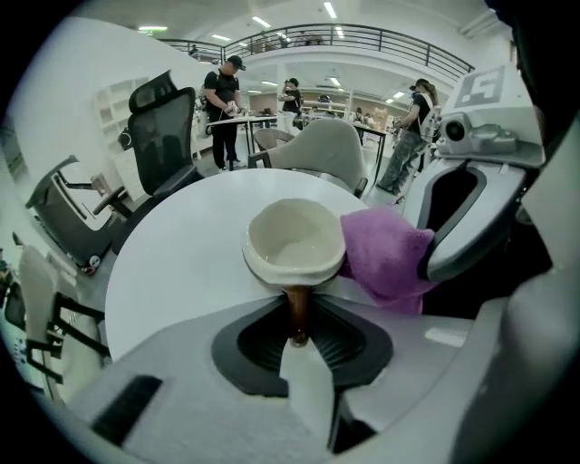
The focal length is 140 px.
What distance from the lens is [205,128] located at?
1.52 m

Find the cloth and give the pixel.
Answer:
(387, 259)

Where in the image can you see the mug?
[294,244]
